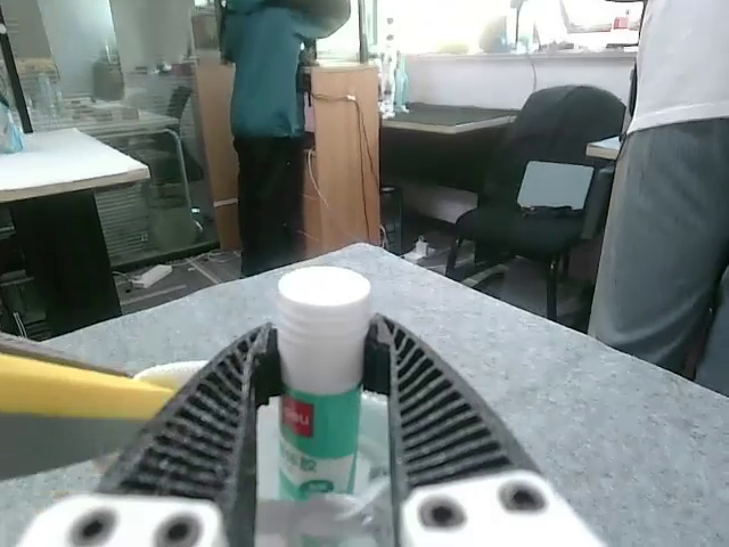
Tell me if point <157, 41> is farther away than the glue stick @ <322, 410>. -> yes
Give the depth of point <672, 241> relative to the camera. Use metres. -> 0.770 metres
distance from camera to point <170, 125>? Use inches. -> 90.7 inches
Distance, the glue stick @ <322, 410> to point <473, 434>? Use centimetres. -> 4.5 centimetres
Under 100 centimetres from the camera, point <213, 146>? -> no
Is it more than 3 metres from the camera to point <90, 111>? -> no
